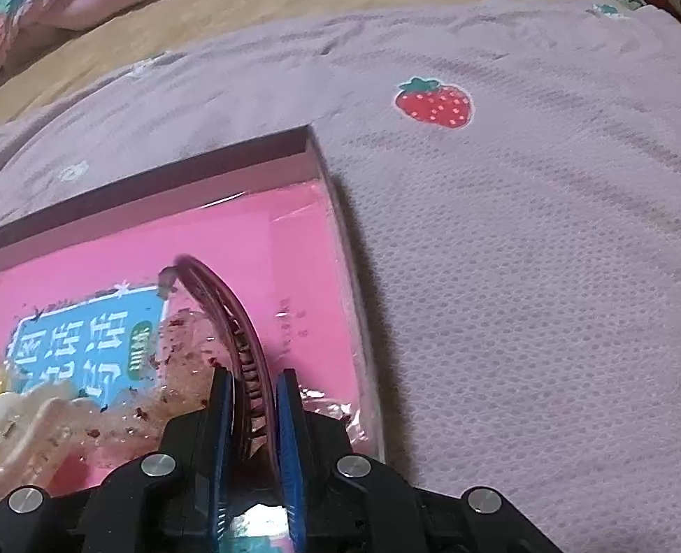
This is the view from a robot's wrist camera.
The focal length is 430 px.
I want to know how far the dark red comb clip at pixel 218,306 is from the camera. 14.4 cm
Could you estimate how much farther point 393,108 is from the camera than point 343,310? 9.4 cm
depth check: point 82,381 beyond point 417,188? No
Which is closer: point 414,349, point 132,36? Point 414,349
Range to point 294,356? 18.8 cm
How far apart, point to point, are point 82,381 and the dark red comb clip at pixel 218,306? 11.4 cm
